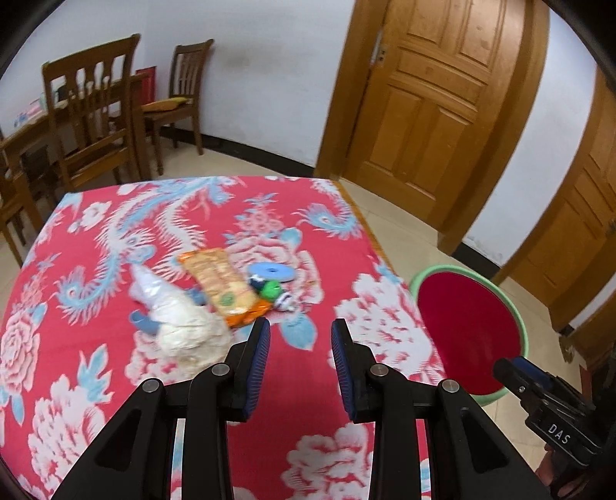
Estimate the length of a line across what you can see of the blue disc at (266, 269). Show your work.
Actual size ~ 5.0 cm
Edges: (248, 267), (294, 274)
Size in pixels = sqrt((294 - 248)**2 + (274 - 267)**2) = 47 px
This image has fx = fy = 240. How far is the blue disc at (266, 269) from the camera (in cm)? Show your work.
Distance = focal length * actual size / size in pixels = 240 * 5.0 / 47 = 25.5 cm
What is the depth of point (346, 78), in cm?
92.9
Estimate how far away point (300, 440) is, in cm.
14.8
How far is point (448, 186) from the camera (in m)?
1.211
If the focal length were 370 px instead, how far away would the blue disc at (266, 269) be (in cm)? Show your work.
Distance = focal length * actual size / size in pixels = 370 * 5.0 / 47 = 39.4 cm
